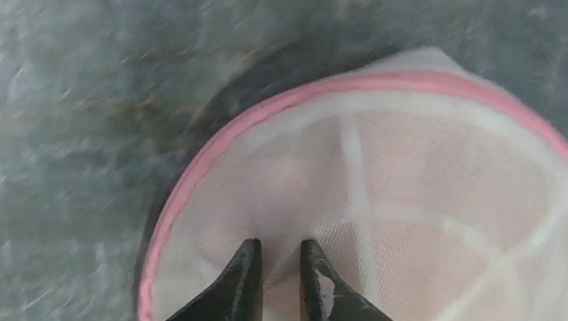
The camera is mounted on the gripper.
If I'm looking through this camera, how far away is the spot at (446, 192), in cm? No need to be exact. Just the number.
15

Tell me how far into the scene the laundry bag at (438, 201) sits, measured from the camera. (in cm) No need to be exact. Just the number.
15

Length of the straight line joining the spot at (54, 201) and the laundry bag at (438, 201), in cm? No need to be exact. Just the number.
12

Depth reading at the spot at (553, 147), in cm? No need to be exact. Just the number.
16

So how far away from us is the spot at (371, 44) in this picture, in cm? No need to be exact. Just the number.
17

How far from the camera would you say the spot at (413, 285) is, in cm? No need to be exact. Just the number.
16

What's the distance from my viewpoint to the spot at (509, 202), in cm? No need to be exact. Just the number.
16

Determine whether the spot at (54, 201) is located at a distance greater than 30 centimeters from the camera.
no

